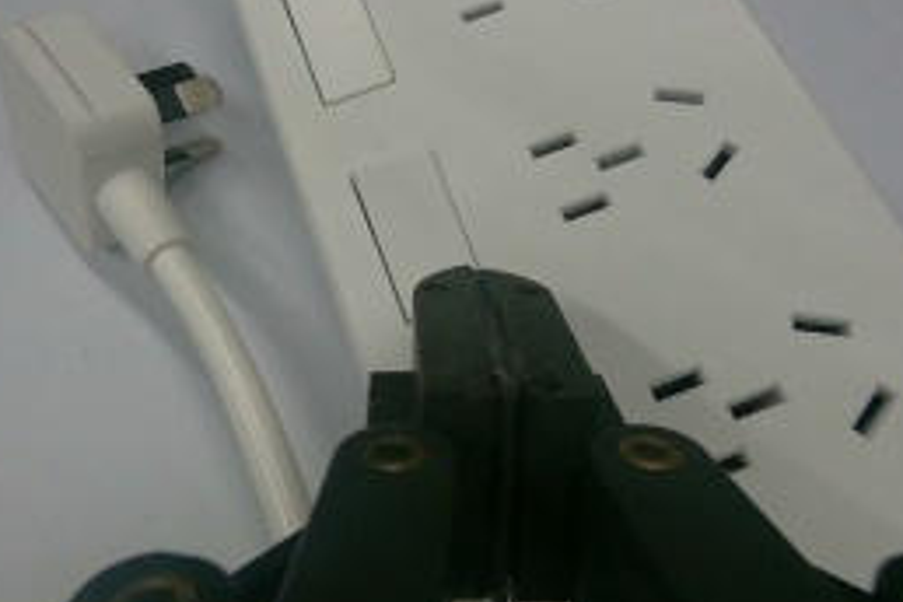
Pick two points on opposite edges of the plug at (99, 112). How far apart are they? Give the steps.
True size ≈ 3.6 cm
Edge pixels: (18, 22), (154, 173)
Apparent size = √((154 − 18)² + (173 − 22)²) = 203 px
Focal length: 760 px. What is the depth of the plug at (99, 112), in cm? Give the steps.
Distance = focal length × true size / apparent size = 760 × 3.6 / 203 = 13.5 cm
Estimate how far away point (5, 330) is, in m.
0.15
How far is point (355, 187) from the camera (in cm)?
12.8
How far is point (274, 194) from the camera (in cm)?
15.8
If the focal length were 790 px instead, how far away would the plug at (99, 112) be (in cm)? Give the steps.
Distance = focal length × true size / apparent size = 790 × 3.6 / 203 = 14.0 cm
